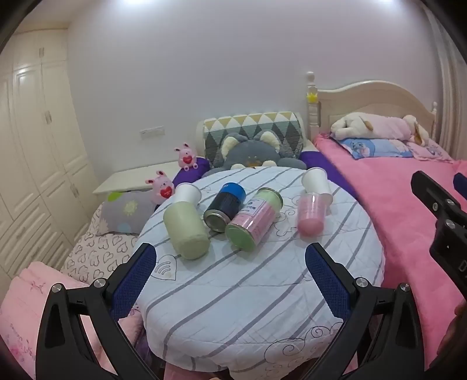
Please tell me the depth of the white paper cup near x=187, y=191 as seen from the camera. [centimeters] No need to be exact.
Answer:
Roughly 42 centimeters from the viewpoint.
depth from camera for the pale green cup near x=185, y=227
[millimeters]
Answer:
The pale green cup near x=185, y=227 sits about 314 millimeters away.
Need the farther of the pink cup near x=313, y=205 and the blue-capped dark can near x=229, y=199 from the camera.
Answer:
The blue-capped dark can, by depth.
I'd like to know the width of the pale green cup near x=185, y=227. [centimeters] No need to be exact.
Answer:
Close to 7 centimeters.
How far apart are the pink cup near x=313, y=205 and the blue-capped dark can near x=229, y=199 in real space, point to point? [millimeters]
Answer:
roughly 172 millimeters
